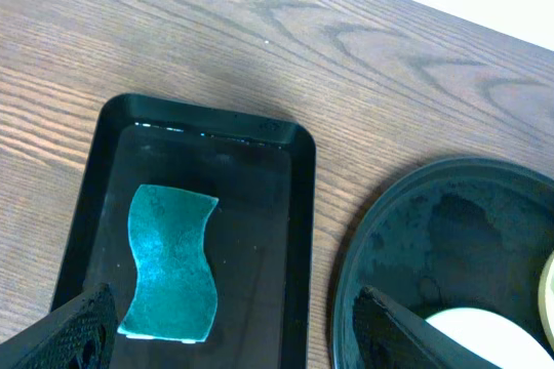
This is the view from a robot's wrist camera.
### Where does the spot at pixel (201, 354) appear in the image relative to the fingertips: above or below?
Below.

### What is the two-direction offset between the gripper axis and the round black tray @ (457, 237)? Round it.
23cm right / 12cm down.

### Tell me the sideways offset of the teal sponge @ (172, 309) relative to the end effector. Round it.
5cm left.

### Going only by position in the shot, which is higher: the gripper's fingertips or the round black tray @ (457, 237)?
The round black tray @ (457, 237).

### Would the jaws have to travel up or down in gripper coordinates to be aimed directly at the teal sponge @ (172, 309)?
Down.

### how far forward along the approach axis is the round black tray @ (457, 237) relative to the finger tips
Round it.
About 21cm.

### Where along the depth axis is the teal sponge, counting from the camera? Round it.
About 25cm.

